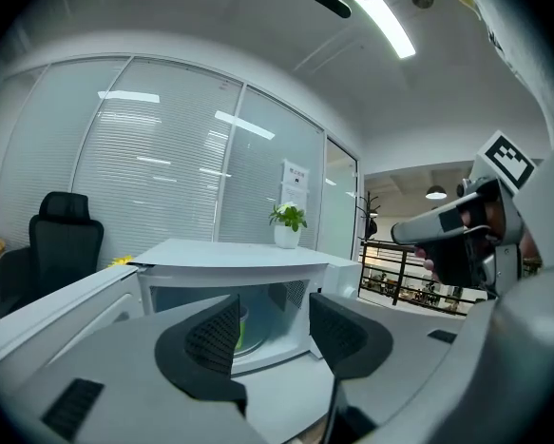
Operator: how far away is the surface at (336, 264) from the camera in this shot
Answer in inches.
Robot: 11.4
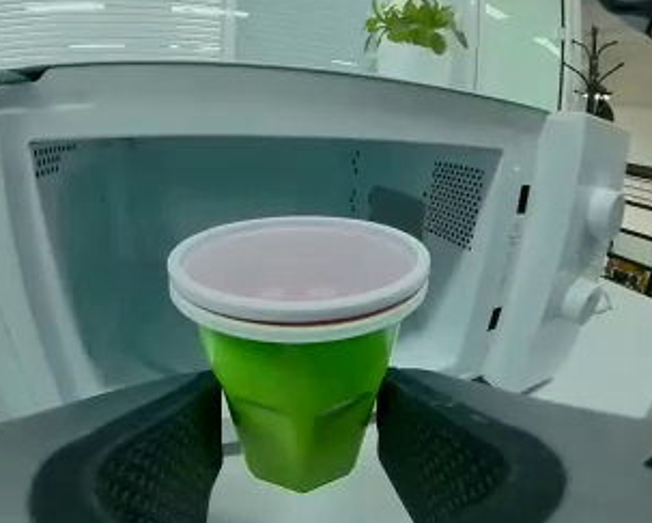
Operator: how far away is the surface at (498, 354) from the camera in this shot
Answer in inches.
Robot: 11.4
